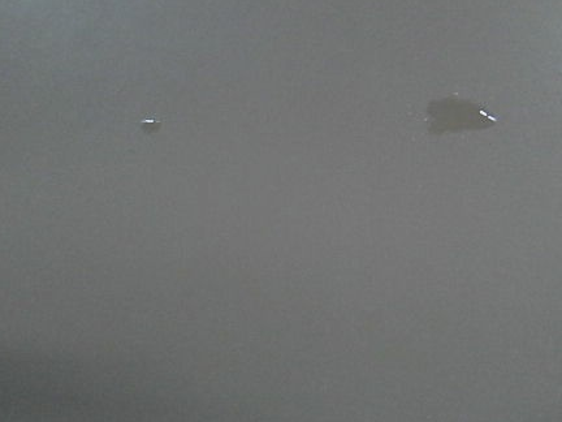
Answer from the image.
Guess how far the point at (293, 397) is from the lens. Report lengths in mm. Just the number. 217
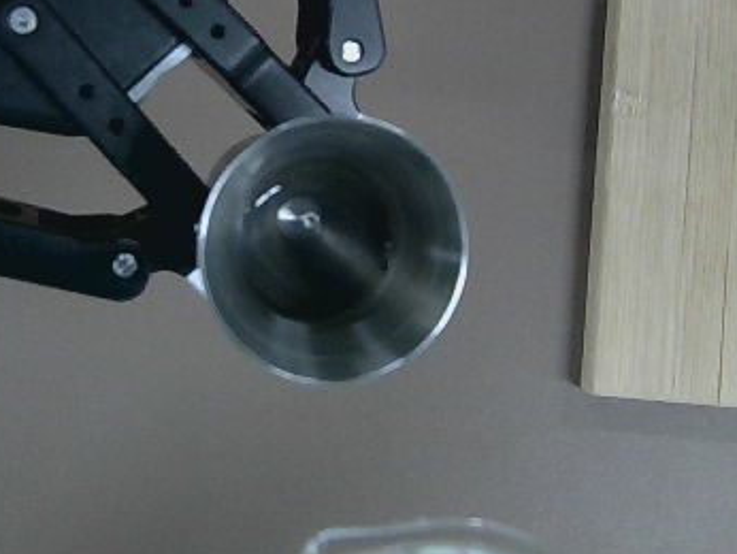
Guess how far the point at (565, 116) is from the lens. Report lengths in mm. Just the number. 500
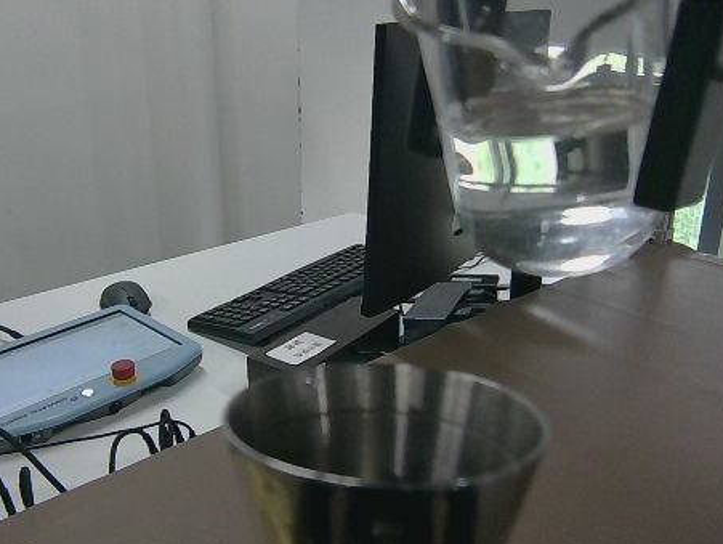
Guess how far the point at (531, 183) is from the lens. Report lengths in mm. Just the number. 153
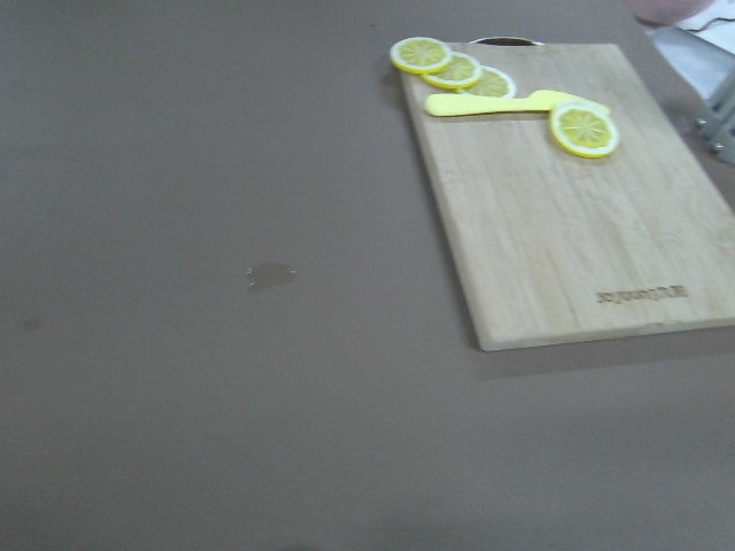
Guess how far the point at (309, 265) is from the lens. Report lengths in mm. Just the number. 426
